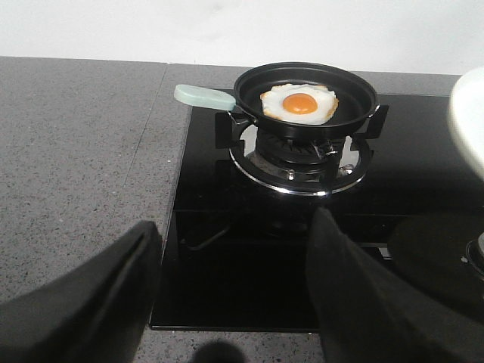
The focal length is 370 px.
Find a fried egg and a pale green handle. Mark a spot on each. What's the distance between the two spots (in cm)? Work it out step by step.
Fried egg: at (299, 103), depth ≈ 42.7 cm
Pale green handle: at (195, 96), depth ≈ 35.6 cm
Gap across the image ≈ 11.1 cm
Depth gap = 42.7 - 35.6 = 7.1 cm
Straight-line distance = √(gap across the image² + depth gap²) = √(11.1² + 7.1²) = 13.2 cm
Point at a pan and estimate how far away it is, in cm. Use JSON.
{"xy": [355, 94], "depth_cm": 45.3}
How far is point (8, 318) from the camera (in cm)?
6.5
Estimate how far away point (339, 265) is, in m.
0.10
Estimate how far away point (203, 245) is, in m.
0.36
